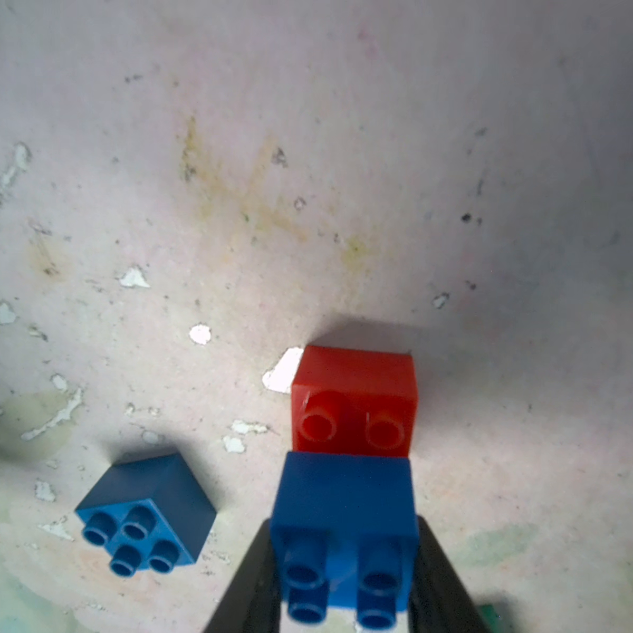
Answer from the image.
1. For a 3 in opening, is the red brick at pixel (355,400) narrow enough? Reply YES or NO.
YES
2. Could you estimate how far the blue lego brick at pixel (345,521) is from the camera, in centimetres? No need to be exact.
roughly 8 cm
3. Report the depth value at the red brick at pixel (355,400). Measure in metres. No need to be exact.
roughly 0.09 m
